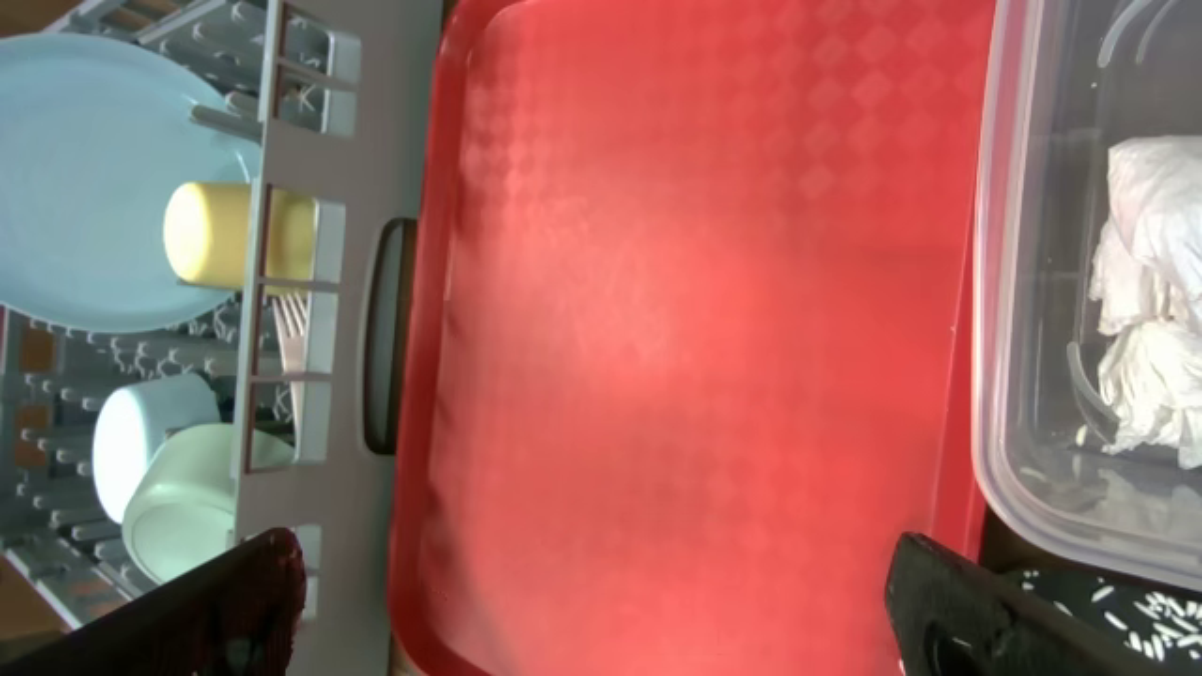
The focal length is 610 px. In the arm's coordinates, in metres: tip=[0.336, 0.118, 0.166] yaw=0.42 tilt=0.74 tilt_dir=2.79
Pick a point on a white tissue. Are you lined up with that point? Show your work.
White tissue: pixel (1155, 299)
Spot straight below the gripper: (836, 447)
Offset right in the picture ≈ 0.090 m
Offset up in the picture ≈ 0.051 m
Picture right, in the arm's axes = (cos(yaw), sin(yaw)) = (cos(0.42), sin(0.42)) = (0.913, 0.408)
Picture up, in the arm's axes = (-sin(yaw), cos(yaw)) = (-0.408, 0.913)
Move = offset right × picture right + offset up × picture up = 0.090 × (0.913, 0.408) + 0.051 × (-0.408, 0.913) = (0.061, 0.083) m
Goal = tip + move = (0.336, 0.118) + (0.061, 0.083) = (0.397, 0.201) m
Distance to move = √(0.061² + 0.083²) = 0.103 m
Lined up (within 0.02 m)? 0.103 ≥ 0.02, so no
